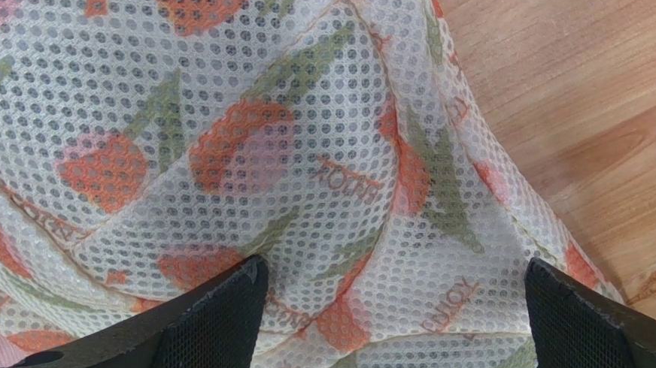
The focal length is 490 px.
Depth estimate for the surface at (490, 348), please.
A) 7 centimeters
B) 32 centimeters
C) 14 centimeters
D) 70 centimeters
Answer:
C
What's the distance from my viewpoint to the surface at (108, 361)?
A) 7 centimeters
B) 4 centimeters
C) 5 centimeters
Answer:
A
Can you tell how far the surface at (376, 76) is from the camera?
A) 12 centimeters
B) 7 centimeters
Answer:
A
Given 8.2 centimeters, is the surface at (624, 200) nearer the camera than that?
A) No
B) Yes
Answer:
A
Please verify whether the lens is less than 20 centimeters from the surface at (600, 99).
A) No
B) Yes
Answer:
B
